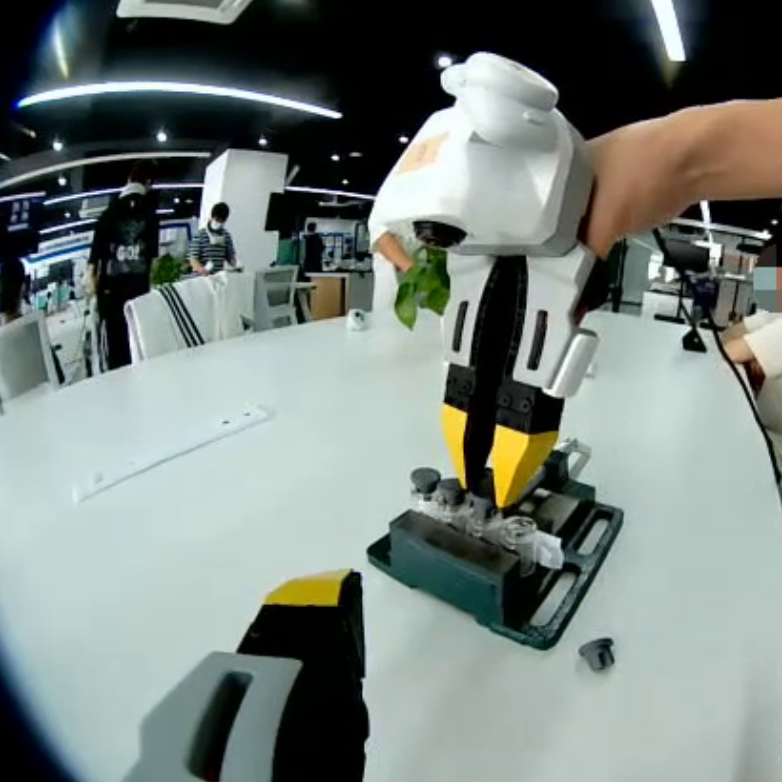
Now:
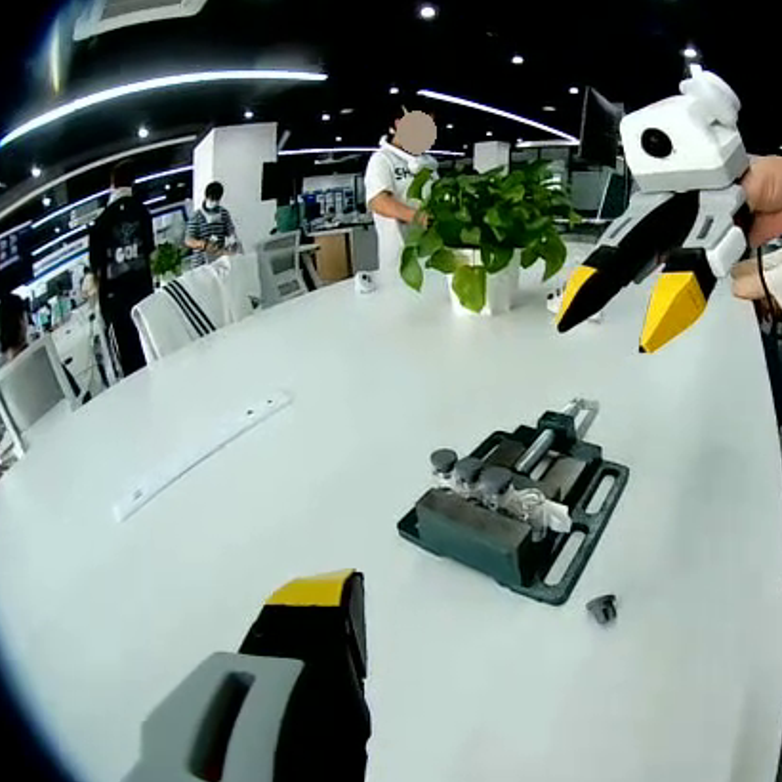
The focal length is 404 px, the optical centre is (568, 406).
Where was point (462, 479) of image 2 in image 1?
[445, 500]
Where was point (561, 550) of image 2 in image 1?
[550, 590]
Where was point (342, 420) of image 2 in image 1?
[320, 442]
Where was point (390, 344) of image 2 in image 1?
[377, 377]
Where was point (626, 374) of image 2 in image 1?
[618, 423]
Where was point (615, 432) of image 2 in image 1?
[608, 476]
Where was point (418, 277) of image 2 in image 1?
[412, 314]
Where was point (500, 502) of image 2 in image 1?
[486, 529]
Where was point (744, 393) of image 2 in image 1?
[738, 448]
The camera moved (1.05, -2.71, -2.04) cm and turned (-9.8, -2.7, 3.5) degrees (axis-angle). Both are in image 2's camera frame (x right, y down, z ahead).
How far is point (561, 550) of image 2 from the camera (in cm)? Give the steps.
In image 1: (550, 590)
Lens distortion: too large to triangulate
Depth by eye ~ 27.2 cm
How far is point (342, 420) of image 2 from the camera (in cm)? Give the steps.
In image 1: (320, 442)
Lens distortion: too large to triangulate
Depth by eye ~ 40.6 cm
